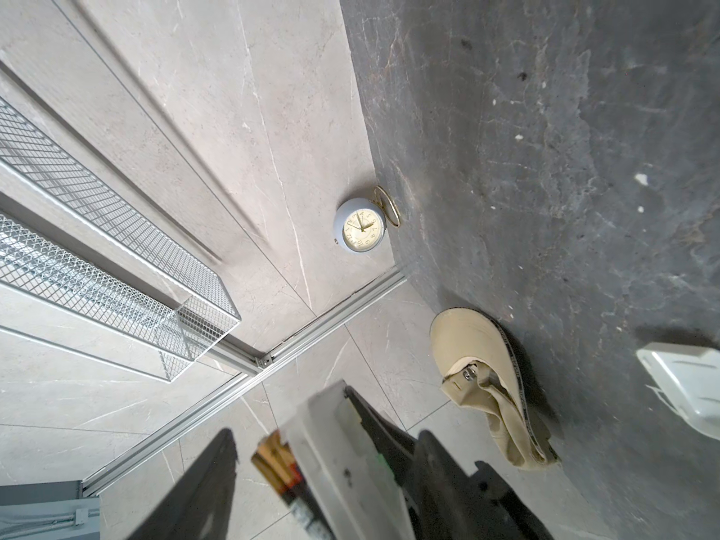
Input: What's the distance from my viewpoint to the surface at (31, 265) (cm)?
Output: 28.7
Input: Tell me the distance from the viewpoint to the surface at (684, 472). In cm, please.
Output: 25.7
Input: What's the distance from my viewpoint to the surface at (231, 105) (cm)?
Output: 33.5
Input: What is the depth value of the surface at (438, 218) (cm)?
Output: 38.2
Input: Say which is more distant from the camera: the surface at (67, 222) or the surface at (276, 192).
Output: surface at (276, 192)
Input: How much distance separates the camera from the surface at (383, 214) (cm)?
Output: 51.1
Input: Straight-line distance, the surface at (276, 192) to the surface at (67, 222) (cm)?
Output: 25.7
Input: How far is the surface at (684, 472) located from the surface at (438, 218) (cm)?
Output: 27.9
